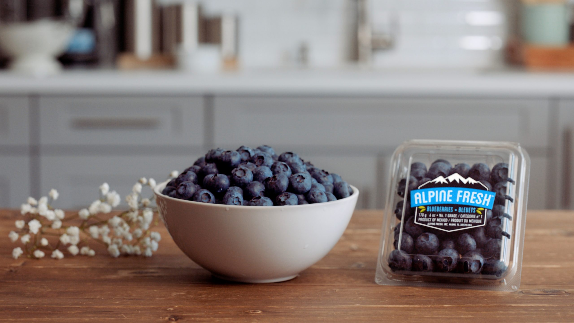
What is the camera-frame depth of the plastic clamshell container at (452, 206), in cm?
100.5
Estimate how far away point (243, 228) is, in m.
0.98
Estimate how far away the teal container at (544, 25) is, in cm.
302.5
